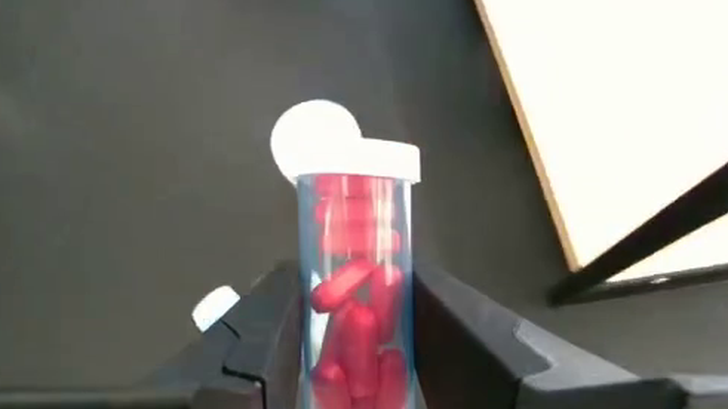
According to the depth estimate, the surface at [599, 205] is 24.0cm from the camera.
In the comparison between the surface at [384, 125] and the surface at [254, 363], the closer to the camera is the surface at [254, 363].
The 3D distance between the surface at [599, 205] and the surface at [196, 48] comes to 29.3cm.
